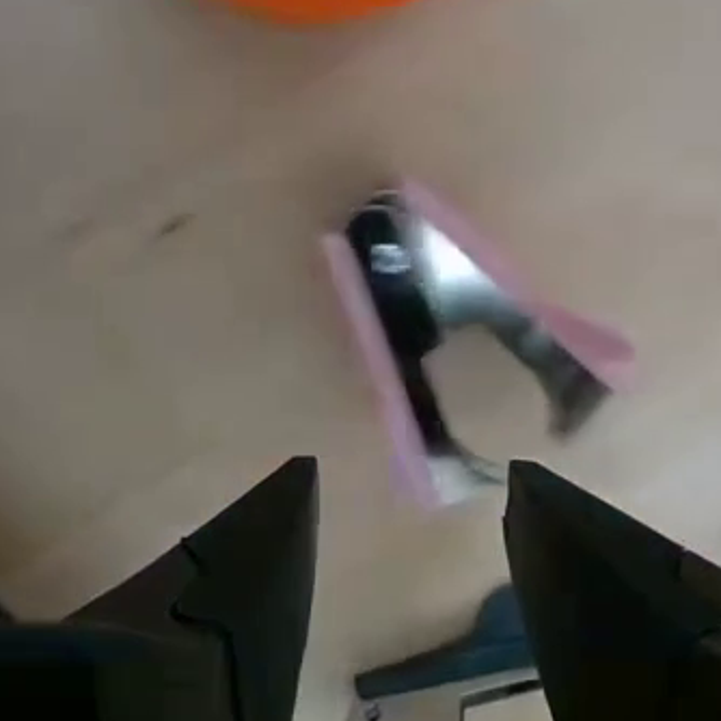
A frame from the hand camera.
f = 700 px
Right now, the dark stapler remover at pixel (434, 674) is 0.088 meters from the gripper tips.
